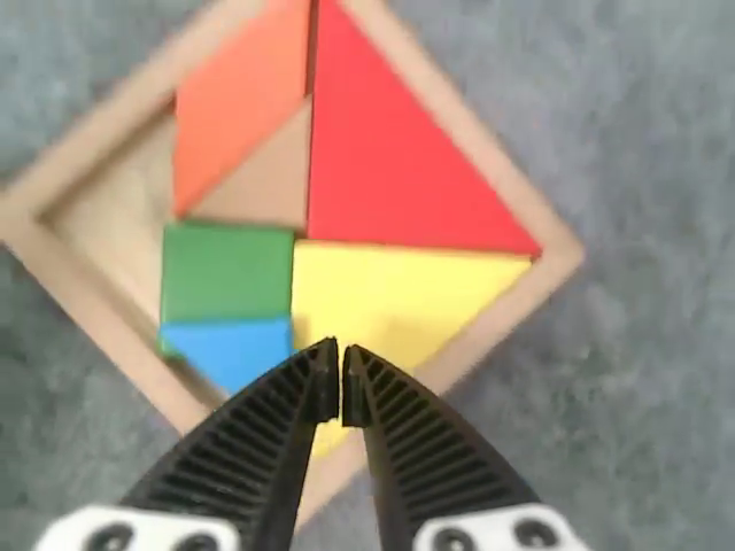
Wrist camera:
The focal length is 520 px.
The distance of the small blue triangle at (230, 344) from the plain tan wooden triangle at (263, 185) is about 0.046 metres.
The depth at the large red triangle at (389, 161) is 0.148 metres.
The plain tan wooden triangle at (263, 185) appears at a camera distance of 0.146 metres.
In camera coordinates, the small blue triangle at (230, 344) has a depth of 0.146 metres.
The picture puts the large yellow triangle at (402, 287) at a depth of 0.152 metres.
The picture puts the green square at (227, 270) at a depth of 0.147 metres.
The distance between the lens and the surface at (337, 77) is 0.147 metres.
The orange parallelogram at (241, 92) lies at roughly 0.145 metres from the camera.
